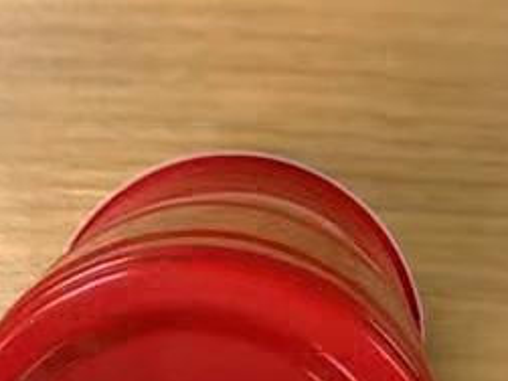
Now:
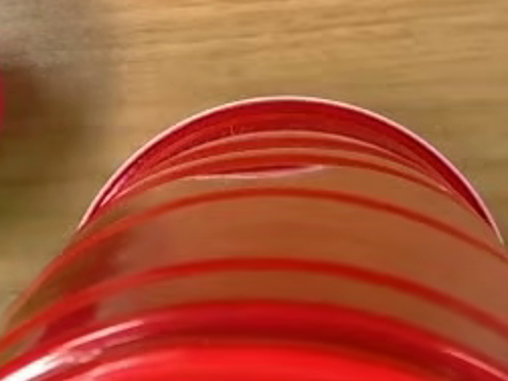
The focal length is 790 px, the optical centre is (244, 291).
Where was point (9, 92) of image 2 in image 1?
hidden
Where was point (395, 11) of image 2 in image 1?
out of view
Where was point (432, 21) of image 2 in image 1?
out of view
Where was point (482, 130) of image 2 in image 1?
out of view
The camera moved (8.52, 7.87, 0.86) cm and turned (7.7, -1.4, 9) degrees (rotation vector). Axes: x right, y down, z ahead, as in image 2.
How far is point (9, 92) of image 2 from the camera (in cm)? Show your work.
Same point in image 1: hidden, so can't triangulate
Depth by eye ≈ 18.8 cm
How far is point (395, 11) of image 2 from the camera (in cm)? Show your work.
Same point in image 1: out of view, so can't triangulate
Depth by eye ≈ 18.5 cm
